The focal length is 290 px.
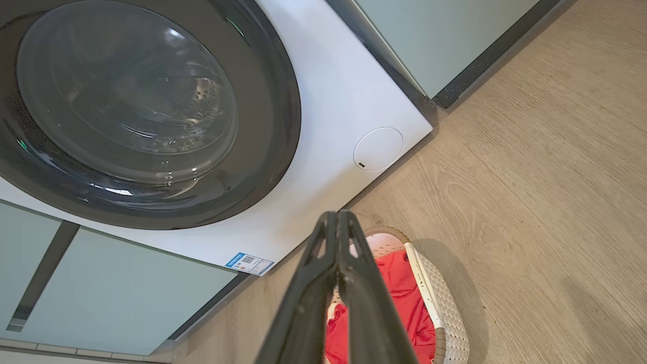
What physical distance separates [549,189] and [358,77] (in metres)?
0.358

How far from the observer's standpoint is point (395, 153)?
0.643 meters

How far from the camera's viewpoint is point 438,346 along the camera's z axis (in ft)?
1.062

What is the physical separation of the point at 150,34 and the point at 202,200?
0.299m

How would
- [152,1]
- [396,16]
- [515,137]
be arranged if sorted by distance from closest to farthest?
[152,1], [396,16], [515,137]

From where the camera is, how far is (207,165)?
21.88 inches

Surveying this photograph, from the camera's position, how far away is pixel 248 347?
807mm

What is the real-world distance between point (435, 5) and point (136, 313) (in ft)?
3.422

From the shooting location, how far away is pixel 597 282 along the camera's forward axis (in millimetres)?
355

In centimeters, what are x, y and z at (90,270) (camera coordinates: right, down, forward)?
(-53.7, 20.4, 68.3)

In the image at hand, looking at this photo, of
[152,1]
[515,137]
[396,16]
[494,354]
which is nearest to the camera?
[152,1]

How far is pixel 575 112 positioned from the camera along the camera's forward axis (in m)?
0.459

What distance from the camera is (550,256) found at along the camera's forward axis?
1.329ft

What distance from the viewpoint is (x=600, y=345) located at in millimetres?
328

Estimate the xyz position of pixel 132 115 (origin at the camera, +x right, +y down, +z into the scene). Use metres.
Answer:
(-0.313, -0.109, 0.481)

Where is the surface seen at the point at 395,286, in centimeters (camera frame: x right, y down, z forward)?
(11.5, 16.7, 47.1)

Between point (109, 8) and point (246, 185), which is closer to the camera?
point (109, 8)

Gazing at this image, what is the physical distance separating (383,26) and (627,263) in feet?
1.553

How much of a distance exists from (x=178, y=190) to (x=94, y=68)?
242mm

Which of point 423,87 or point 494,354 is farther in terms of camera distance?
point 423,87

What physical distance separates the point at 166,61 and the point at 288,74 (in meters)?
0.182

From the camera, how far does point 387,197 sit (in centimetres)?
67.4

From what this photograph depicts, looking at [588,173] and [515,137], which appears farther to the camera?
[515,137]
